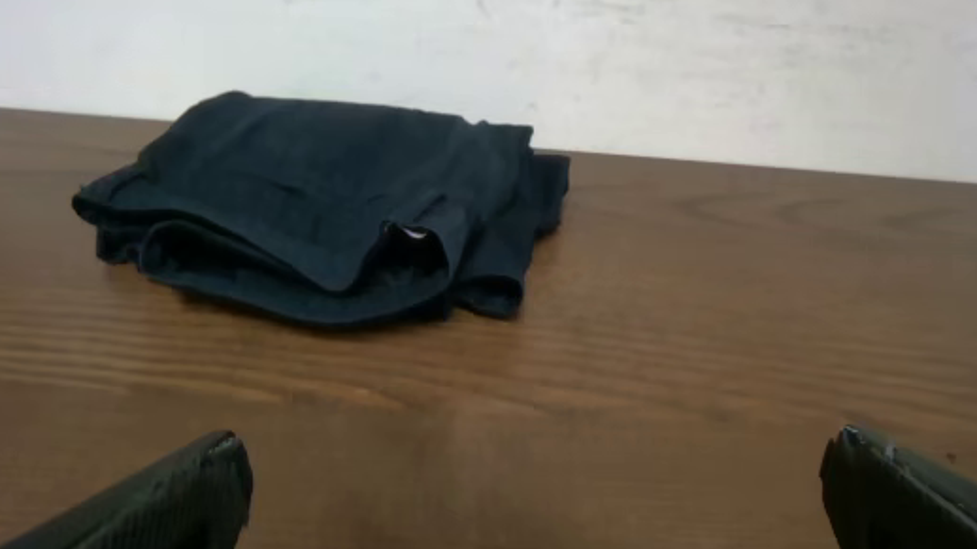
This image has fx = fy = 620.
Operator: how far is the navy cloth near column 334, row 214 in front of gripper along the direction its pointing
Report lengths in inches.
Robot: 12.2
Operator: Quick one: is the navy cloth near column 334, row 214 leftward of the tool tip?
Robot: yes
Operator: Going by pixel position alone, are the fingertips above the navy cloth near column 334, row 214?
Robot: no
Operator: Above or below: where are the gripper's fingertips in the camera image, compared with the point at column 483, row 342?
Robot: below
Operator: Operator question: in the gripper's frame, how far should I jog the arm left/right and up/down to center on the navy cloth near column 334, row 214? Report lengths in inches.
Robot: left by 5.4, down by 3.6
